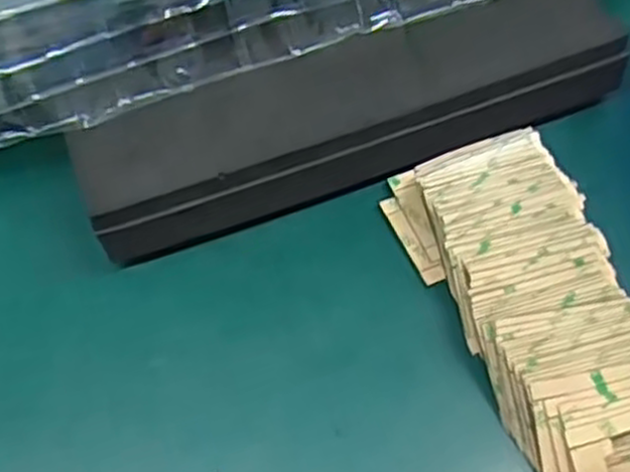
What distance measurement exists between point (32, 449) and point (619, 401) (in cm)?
20.2

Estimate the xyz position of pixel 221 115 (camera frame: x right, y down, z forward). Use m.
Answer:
(-0.035, -0.046, 0.295)

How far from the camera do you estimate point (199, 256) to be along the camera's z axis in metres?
0.30

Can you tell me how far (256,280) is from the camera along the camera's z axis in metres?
0.30

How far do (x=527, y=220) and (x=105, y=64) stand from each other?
0.17 m

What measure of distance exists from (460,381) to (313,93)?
0.398 ft

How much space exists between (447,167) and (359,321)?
2.75 inches

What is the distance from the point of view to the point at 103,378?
281mm

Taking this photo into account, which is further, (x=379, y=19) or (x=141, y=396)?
(x=379, y=19)

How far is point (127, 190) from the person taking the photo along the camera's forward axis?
0.28 meters

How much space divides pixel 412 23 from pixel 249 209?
102 millimetres

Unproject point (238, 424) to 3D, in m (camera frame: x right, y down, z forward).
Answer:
(-0.027, 0.067, 0.275)

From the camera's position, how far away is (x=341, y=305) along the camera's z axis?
293mm

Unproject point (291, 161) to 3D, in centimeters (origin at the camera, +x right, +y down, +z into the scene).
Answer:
(-0.9, -2.7, 28.8)

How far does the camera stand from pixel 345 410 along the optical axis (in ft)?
0.90

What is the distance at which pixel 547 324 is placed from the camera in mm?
268

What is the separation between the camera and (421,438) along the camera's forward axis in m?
0.27

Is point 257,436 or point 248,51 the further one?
point 248,51

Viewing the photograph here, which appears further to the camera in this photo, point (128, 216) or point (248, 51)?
point (248, 51)

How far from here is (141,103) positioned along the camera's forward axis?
0.30 metres

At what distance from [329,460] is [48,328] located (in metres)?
0.12
